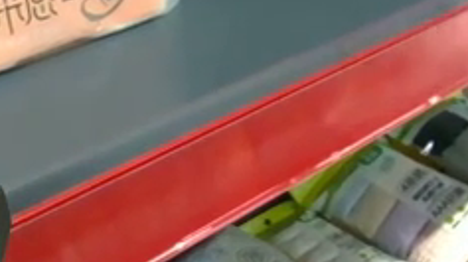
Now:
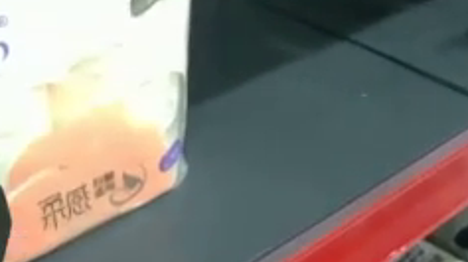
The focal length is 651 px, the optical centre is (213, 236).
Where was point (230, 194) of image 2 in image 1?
[231, 19]
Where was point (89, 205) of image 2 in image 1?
[55, 10]
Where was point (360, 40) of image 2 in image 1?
out of view
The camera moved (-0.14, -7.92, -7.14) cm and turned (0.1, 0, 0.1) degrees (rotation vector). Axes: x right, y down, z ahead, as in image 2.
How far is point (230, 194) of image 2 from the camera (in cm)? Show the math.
In image 1: (231, 19)
Lens distortion: small
With the camera's turn undone = (231, 19) rotated by (-0.1, 0, -0.1) degrees = (231, 20)
Parallax in y = 20 - 194 = -174 px
Pixels from centre = 20 - 236 = -216 px
Depth = (focal length · move down - pixels from centre · move ahead) / parallax = (651 · (-7.92) - (-216) · (-7.14)) / (-174) = (-5155.92 - 1542.24) / (-174) = -6698.16 / (-174) = 38.5 cm
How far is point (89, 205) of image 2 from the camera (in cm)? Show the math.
In image 1: (55, 10)
Lens distortion: small
With the camera's turn undone = (55, 10) rotated by (-0.1, 0, -0.1) degrees = (55, 12)
Parallax in y = 12 - 205 = -193 px
Pixels from centre = 12 - 236 = -224 px
Depth = (focal length · move down - pixels from centre · move ahead) / parallax = (651 · (-7.92) - (-224) · (-7.14)) / (-193) = (-5155.92 - 1599.36) / (-193) = -6755.28 / (-193) = 35.0 cm
